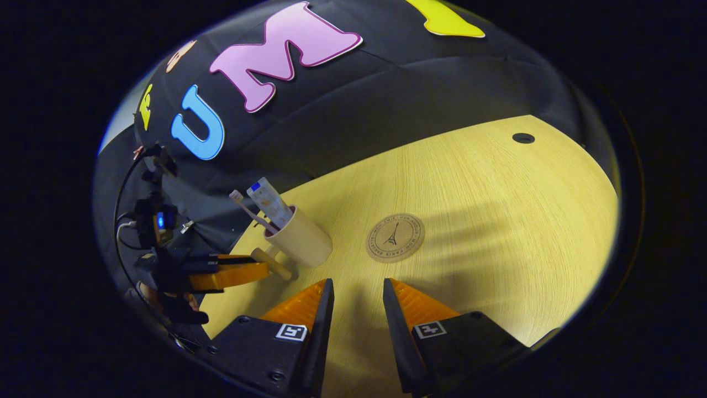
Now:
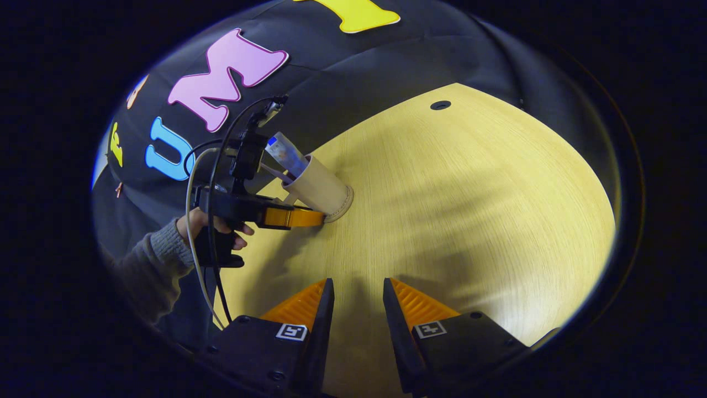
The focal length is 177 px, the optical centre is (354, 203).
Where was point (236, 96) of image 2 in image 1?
[289, 75]
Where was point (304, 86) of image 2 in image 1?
[375, 79]
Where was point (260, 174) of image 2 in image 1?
[295, 173]
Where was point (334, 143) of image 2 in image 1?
[395, 155]
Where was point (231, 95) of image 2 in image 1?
[283, 72]
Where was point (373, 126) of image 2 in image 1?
[447, 144]
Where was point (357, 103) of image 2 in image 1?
[431, 113]
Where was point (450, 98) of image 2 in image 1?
[533, 133]
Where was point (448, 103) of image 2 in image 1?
[532, 137]
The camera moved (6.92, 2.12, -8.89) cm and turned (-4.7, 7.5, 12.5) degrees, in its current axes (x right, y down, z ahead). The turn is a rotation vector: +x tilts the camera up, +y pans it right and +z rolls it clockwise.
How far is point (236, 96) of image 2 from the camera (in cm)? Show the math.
Match in image 1: (289, 75)
Lens distortion: too large to triangulate
Estimated depth ≈ 32.0 cm
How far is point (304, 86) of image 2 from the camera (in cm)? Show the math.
Match in image 1: (375, 79)
Lens distortion: too large to triangulate
Estimated depth ≈ 35.2 cm
